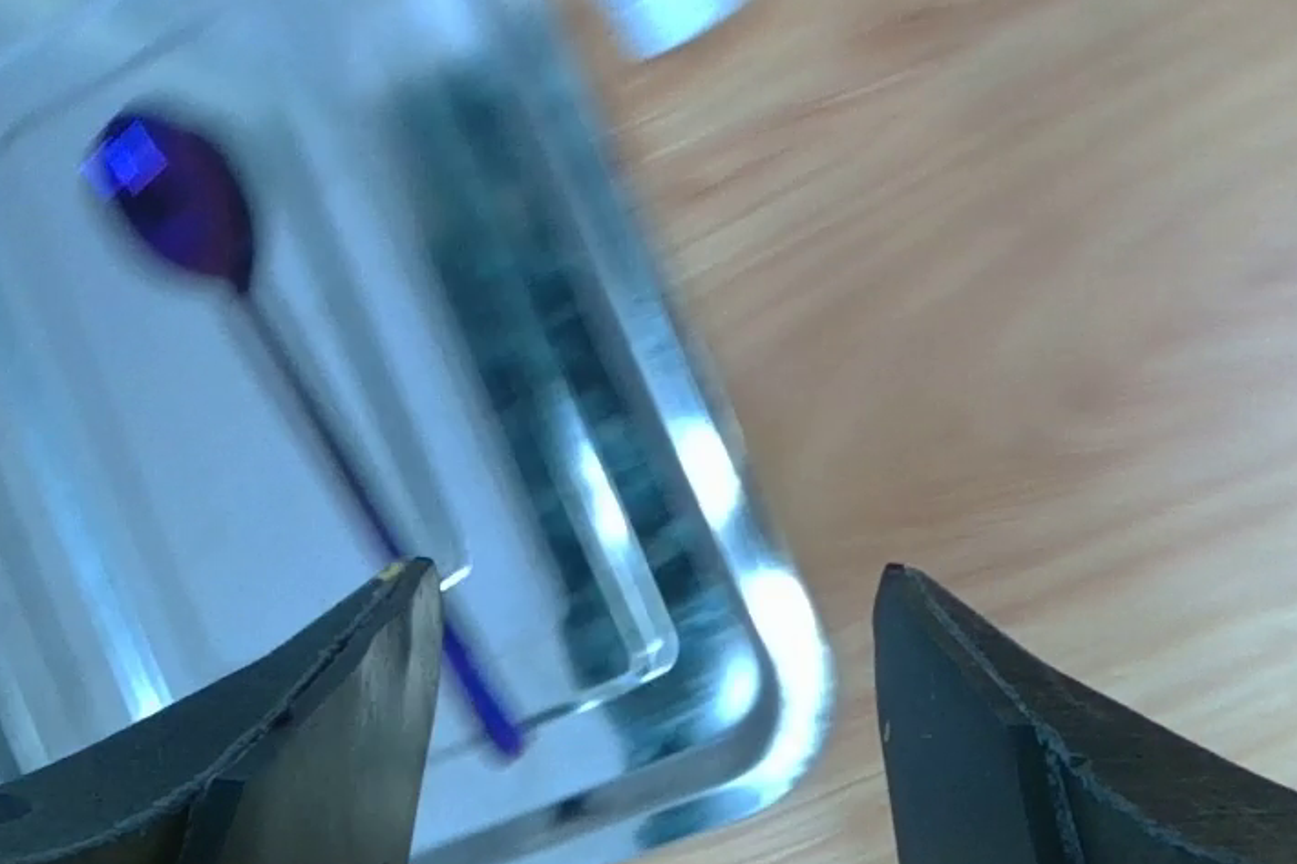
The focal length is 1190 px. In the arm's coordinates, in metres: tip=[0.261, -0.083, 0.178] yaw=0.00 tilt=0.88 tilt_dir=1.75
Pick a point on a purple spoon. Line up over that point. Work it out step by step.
Purple spoon: at (273, 342)
Where the gripper would land: (795, 510)
Gap right in the picture ≈ -0.151 m
Gap up in the picture ≈ 0.045 m
Picture right, in the arm's axes = (cos(yaw), sin(yaw)) = (cos(0.00), sin(0.00)) = (1.000, 0.000)
Picture up, in the arm's axes = (-sin(yaw), cos(yaw)) = (0.000, 1.000)
Move = gap right × picture right + gap up × picture up = -0.151 × (1.000, 0.000) + 0.045 × (0.000, 1.000) = (-0.151, 0.045) m
New position = tip + move = (0.261, -0.083) + (-0.151, 0.045) = (0.110, -0.038) m
Distance to move = √((-0.151)² + 0.045²) = 0.158 m
Lined up before moving (within 0.02 m)? 0.158 ≥ 0.02, so no
